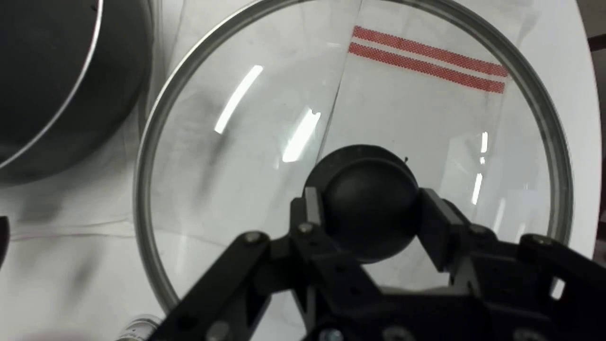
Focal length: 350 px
Give me the range from the camera to the spot at (120, 45). In centimeters, please.
=> 22.3 centimetres
Give the depth of the spot at (209, 277) relative to the camera. In centimeters, please.
=> 9.9 centimetres
Looking at this photo, what's the depth of the spot at (117, 299) (centimeters)?
=> 30.7 centimetres
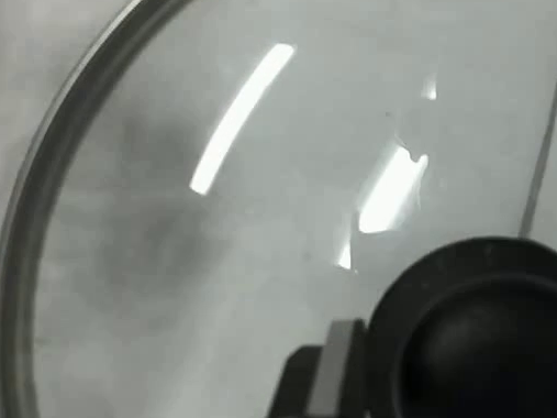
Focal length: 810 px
Give me the range from the camera to the spot at (165, 53). In centimeters, please.
=> 21.9 centimetres
Give the depth of the spot at (1, 66) relative to the camera. In centimeters, please.
=> 22.6 centimetres
Looking at this photo, what's the depth of the lid seen at (491, 180) (centimeters)?
=> 20.5 centimetres
